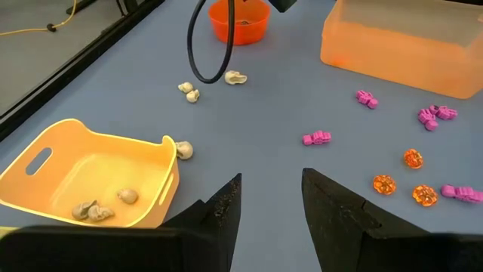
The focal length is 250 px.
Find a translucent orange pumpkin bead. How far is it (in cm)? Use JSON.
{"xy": [385, 183], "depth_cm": 27.9}
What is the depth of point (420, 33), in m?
0.472
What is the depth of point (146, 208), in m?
0.267
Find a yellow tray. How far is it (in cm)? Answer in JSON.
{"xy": [98, 163], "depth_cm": 30.2}
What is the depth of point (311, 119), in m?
0.348
